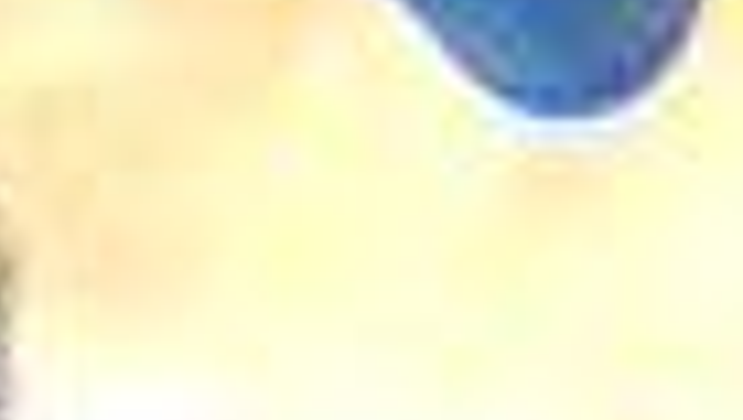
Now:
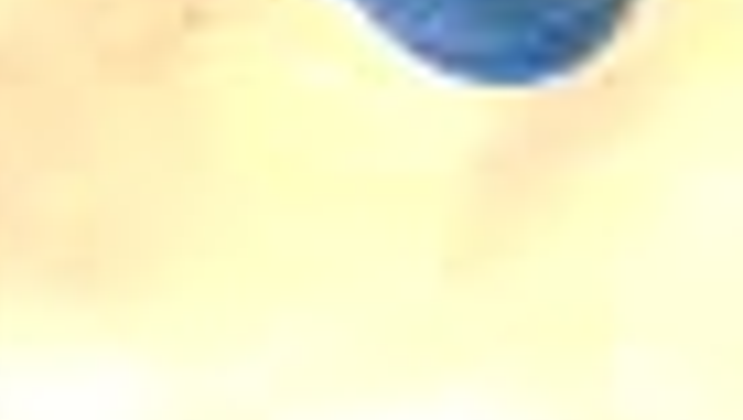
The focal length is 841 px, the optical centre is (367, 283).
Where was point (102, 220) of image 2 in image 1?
[188, 234]
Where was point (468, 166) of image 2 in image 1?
[533, 193]
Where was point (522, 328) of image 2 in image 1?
[579, 340]
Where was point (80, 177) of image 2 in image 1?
[169, 194]
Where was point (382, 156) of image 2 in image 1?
[453, 180]
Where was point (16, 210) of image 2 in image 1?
[105, 223]
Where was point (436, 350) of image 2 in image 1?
[499, 359]
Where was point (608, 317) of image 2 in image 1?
[658, 331]
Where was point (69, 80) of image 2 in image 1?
[161, 104]
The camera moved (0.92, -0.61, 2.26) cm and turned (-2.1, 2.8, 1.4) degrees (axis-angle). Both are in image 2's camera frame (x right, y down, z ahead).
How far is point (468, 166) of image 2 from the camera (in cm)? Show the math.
In image 1: (533, 193)
Lens distortion: small
With the camera's turn undone = (533, 193) rotated by (2.1, -2.8, -1.4) degrees = (489, 159)
Parallax in x = 489 − 468 = 21 px
Pixels from centre = 489 − 367 = 122 px
Depth = (focal length × move right − pixels from centre × move ahead) / parallax = (841 × 0.92 − 122 × 2.26) / 21 = (773.72 − 275.72) / 21 = 498 / 21 = 23.7 cm
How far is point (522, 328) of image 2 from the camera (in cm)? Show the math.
In image 1: (579, 340)
Lens distortion: small
With the camera's turn undone = (579, 340) rotated by (2.1, -2.8, -1.4) degrees = (536, 304)
Parallax in y = 304 − 328 = -24 px
Pixels from centre = 304 − 283 = 21 px
Depth = (focal length × move down − pixels from centre × move ahead) / parallax = (841 × (-0.61) − 21 × 2.26) / (-24) = (-513.01 − 47.46) / (-24) = -560.47 / (-24) = 23.4 cm
